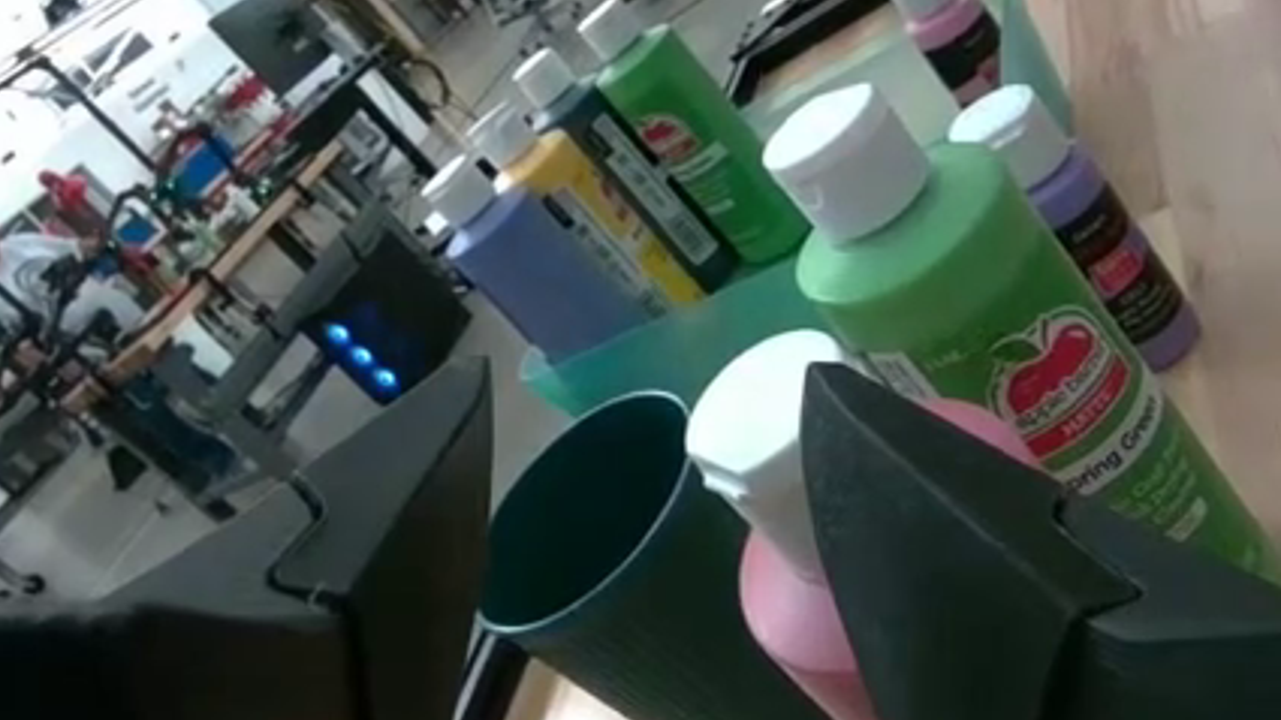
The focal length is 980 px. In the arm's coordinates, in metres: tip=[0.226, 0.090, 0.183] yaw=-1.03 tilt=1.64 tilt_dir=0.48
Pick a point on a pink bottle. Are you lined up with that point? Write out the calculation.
Pink bottle: pixel (739, 438)
Going straight down, the gripper lands: below the picture
Offset right in the picture ≈ 0.002 m
Offset up in the picture ≈ 0.019 m
Picture right, in the arm's axes = (cos(yaw), sin(yaw)) = (cos(-1.03), sin(-1.03)) = (0.515, -0.857)
Picture up, in the arm's axes = (-sin(yaw), cos(yaw)) = (0.857, 0.515)
Move = offset right * picture right + offset up * picture up = 0.002 * (0.515, -0.857) + 0.019 * (0.857, 0.515) = (0.017, 0.008) m
Target = tip + move = (0.226, 0.090) + (0.017, 0.008) = (0.243, 0.098) m
Distance to move = sqrt(0.017^2 + 0.008^2) = 0.019 m
Lined up (within 0.02 m)? 0.019 < 0.02, so yes
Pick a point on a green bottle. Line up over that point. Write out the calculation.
Green bottle: pixel (652, 79)
Going straight down, the gripper lands: below the picture
Offset right in the picture ≈ 0.023 m
Offset up in the picture ≈ 0.401 m
Picture right, in the arm's axes = (cos(yaw), sin(yaw)) = (cos(-1.03), sin(-1.03)) = (0.515, -0.857)
Picture up, in the arm's axes = (-sin(yaw), cos(yaw)) = (0.857, 0.515)
Move = offset right * picture right + offset up * picture up = 0.023 * (0.515, -0.857) + 0.401 * (0.857, 0.515) = (0.356, 0.187) m
Target = tip + move = (0.226, 0.090) + (0.356, 0.187) = (0.582, 0.277) m
Distance to move = sqrt(0.356^2 + 0.187^2) = 0.402 m
Lined up to begin with (within 0.02 m)? 0.402 >= 0.02, so no
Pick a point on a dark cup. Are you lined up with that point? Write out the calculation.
Dark cup: pixel (712, 691)
Going straight down, the gripper lands: below the picture
Offset right in the picture ≈ -0.062 m
Offset up in the picture ≈ 0.111 m
Picture right, in the arm's axes = (cos(yaw), sin(yaw)) = (cos(-1.03), sin(-1.03)) = (0.515, -0.857)
Picture up, in the arm's axes = (-sin(yaw), cos(yaw)) = (0.857, 0.515)
Move = offset right * picture right + offset up * picture up = -0.062 * (0.515, -0.857) + 0.111 * (0.857, 0.515) = (0.063, 0.110) m
Target = tip + move = (0.226, 0.090) + (0.063, 0.110) = (0.289, 0.200) m
Distance to move = sqrt(0.063^2 + 0.110^2) = 0.127 m
Lined up (within 0.02 m)? 0.127 >= 0.02, so no
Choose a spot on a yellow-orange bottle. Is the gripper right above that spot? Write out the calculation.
Yellow-orange bottle: pixel (541, 164)
Going straight down, the gripper lands: below the picture
Offset right in the picture ≈ -0.044 m
Offset up in the picture ≈ 0.373 m
Picture right, in the arm's axes = (cos(yaw), sin(yaw)) = (cos(-1.03), sin(-1.03)) = (0.515, -0.857)
Picture up, in the arm's axes = (-sin(yaw), cos(yaw)) = (0.857, 0.515)
Move = offset right * picture right + offset up * picture up = -0.044 * (0.515, -0.857) + 0.373 * (0.857, 0.515) = (0.297, 0.230) m
Target = tip + move = (0.226, 0.090) + (0.297, 0.230) = (0.523, 0.320) m
Distance to move = sqrt(0.297^2 + 0.230^2) = 0.376 m
Lined up (within 0.02 m)? 0.376 >= 0.02, so no
